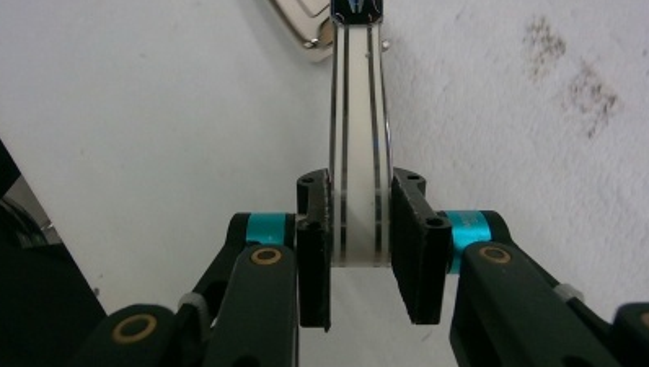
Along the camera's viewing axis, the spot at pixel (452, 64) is 5.8 inches out.
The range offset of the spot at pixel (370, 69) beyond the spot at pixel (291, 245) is 1.4 inches.
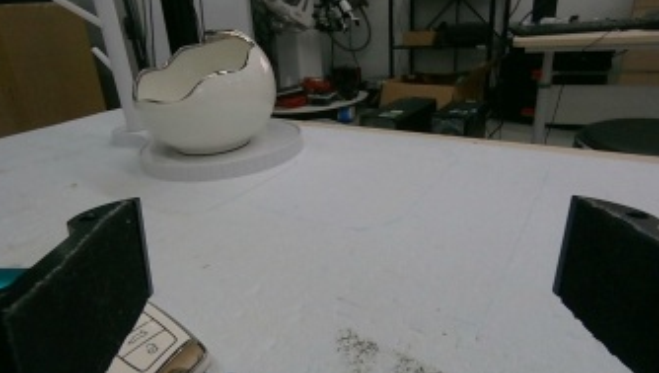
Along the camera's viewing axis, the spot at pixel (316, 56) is 137.2 inches out.
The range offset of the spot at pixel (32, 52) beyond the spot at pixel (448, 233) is 43.1 inches.
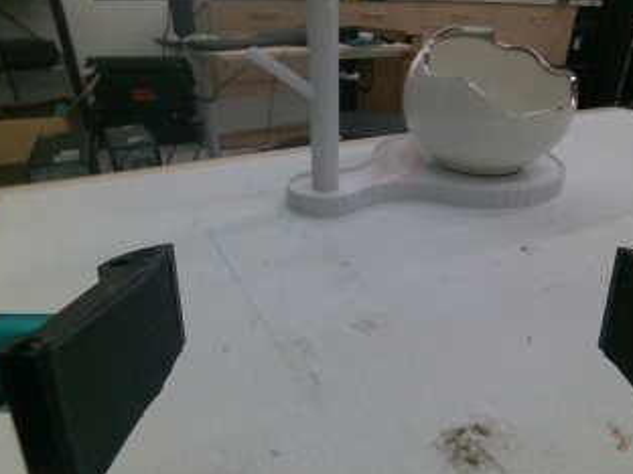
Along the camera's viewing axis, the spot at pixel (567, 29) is 120.2 inches out.
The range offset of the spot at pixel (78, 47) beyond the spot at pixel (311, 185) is 94.3 inches.
